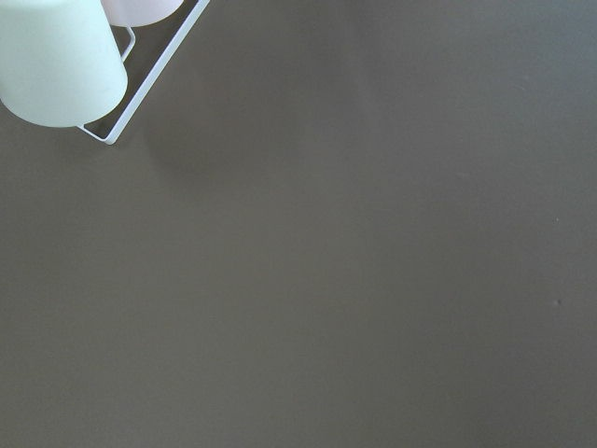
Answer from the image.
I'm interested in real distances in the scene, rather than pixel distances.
1. Please determine how far apart the point at (x=484, y=299) and the point at (x=550, y=254) are. Reply in plain English.
Just about 6.9 centimeters.
2. Guess how far the point at (x=280, y=317) is from the lens. Reply in plain English.
Close to 36.1 centimeters.
3. How far does the camera sit from the point at (x=256, y=234)? Reply in plain English.
I'd estimate 36.1 centimeters.
4. What is the distance between the camera and the point at (x=550, y=254)? Reply in plain English.
About 36.9 centimeters.
5. How far into the scene is the point at (x=484, y=299), counting from the camera? Reply in plain English.
About 36.6 centimeters.
6. depth from camera for the point at (x=237, y=407)
Reply in plain English.
It's about 35.8 centimeters away.
7. Need depth of the point at (x=147, y=387) from the camera. Reply in plain English.
Approximately 35.6 centimeters.
